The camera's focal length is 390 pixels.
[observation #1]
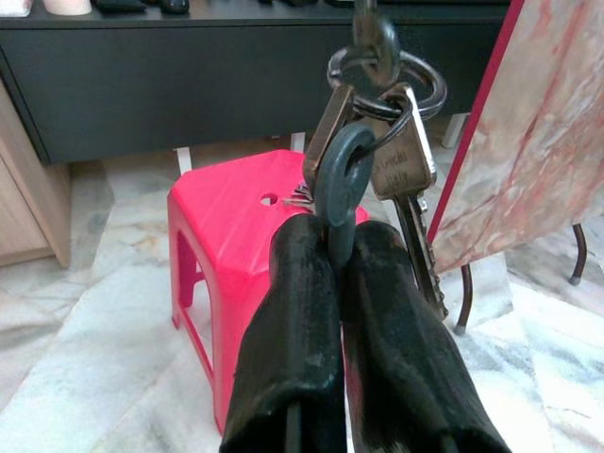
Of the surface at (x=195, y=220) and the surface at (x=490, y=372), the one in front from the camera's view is the surface at (x=195, y=220).
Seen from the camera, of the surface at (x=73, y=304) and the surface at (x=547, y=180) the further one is the surface at (x=73, y=304).
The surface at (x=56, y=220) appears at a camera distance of 1.007 meters.
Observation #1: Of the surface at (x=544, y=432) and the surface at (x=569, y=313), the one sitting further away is the surface at (x=569, y=313).
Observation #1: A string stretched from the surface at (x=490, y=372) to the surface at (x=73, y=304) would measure 1.046 meters.
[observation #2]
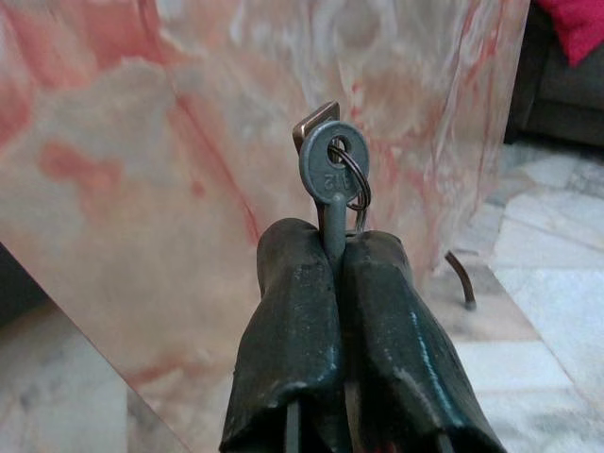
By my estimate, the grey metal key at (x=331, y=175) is 0.085 meters from the camera.
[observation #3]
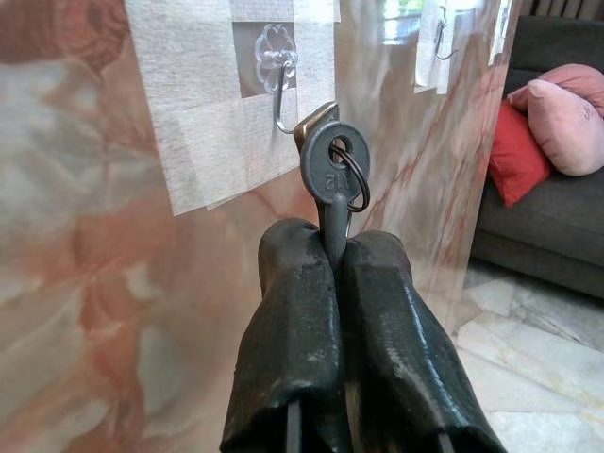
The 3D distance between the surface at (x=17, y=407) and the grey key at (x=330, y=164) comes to 0.097 meters.
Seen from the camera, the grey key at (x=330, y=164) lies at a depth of 0.086 meters.
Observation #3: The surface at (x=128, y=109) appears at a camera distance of 0.099 meters.
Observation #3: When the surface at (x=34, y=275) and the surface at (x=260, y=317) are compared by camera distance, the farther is the surface at (x=34, y=275).
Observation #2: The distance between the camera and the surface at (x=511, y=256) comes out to 1.074 meters.
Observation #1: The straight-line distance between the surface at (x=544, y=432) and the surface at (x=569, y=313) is 0.396 meters.
